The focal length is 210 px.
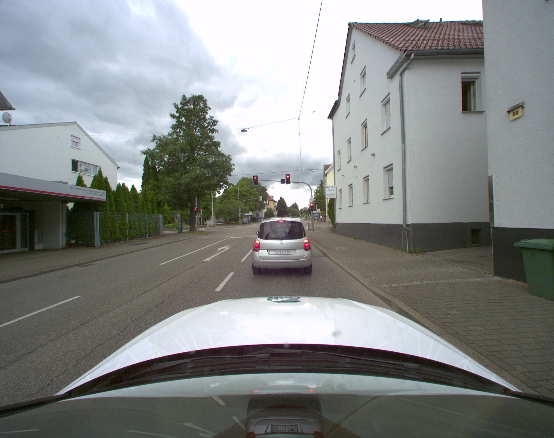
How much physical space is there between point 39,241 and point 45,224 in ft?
3.50

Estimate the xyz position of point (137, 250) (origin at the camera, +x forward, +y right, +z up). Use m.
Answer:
(11.73, -8.11, -1.82)

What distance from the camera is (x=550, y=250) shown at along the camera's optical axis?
3.25 metres

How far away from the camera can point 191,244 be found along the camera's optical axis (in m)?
14.0

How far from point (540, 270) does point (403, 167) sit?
16.8 ft

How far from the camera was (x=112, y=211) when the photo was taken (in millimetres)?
13782

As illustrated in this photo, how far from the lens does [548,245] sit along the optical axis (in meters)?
3.19

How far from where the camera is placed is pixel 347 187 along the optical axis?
46.2 feet

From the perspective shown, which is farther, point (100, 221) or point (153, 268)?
point (100, 221)

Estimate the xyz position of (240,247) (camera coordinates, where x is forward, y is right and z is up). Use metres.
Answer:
(11.11, -2.14, -1.57)

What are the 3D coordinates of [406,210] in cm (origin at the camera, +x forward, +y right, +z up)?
(771, 468, 28)

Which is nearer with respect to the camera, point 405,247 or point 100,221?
point 405,247

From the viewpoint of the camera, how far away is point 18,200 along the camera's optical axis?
426 inches

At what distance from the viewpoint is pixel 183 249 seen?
11432 mm

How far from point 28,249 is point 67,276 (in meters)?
9.25

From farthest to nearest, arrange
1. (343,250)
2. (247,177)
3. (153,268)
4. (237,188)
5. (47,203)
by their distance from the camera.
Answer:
(247,177), (237,188), (47,203), (343,250), (153,268)

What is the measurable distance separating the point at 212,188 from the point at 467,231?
87.2 feet

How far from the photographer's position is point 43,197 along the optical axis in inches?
408

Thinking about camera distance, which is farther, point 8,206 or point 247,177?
point 247,177

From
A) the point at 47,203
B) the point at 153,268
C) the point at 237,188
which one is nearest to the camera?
the point at 153,268

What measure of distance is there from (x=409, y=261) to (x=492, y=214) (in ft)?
7.65

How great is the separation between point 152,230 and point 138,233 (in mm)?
2223

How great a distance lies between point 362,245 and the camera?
990 cm
